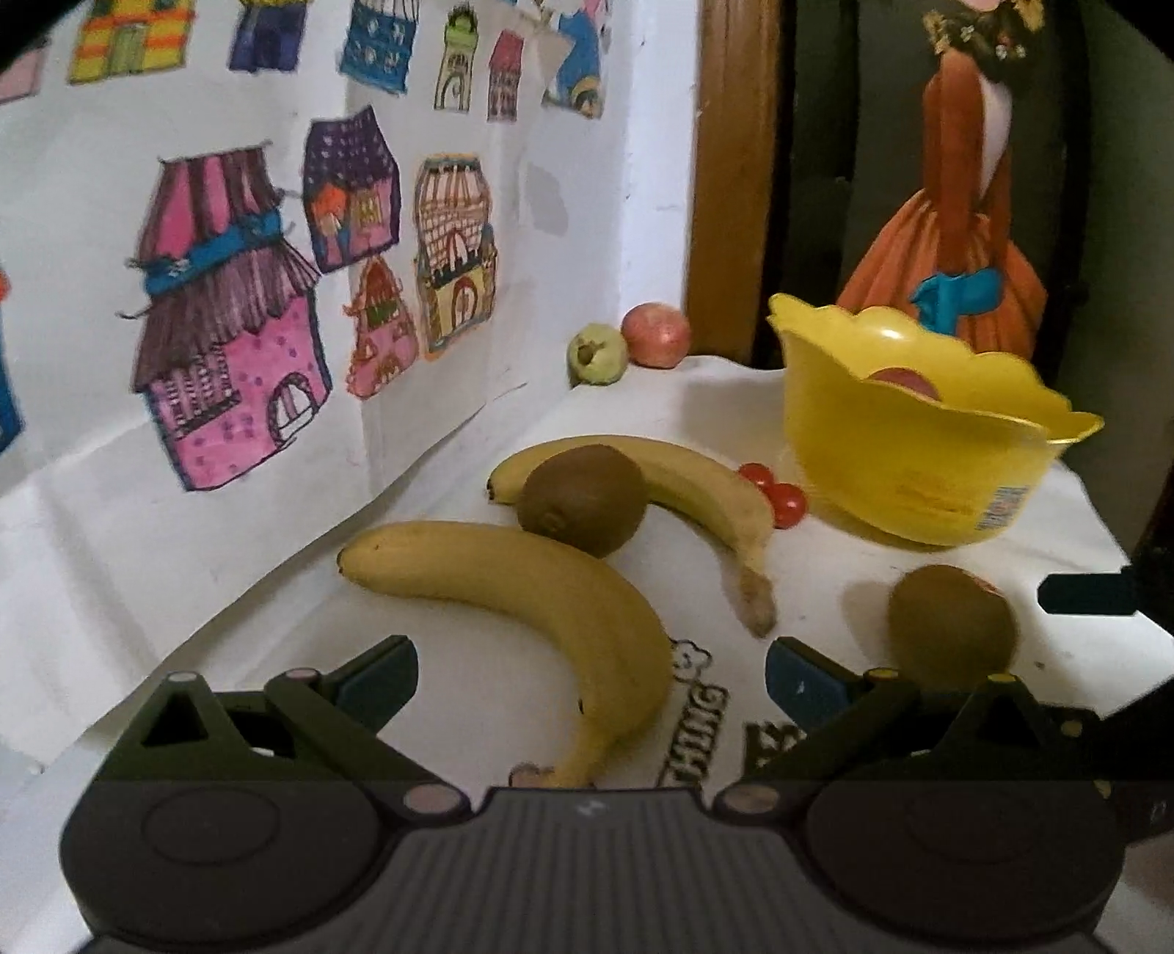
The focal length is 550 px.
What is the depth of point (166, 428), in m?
0.129
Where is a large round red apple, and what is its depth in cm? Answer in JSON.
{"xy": [658, 336], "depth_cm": 47.9}
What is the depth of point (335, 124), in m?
0.150
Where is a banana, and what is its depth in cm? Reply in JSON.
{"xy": [569, 594], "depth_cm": 19.7}
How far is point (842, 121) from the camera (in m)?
0.559
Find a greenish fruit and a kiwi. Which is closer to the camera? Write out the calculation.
Greenish fruit: at (596, 352), depth ≈ 43.4 cm
Kiwi: at (585, 498), depth ≈ 23.6 cm
Depths: 23.6 < 43.4
Closer to the camera: kiwi
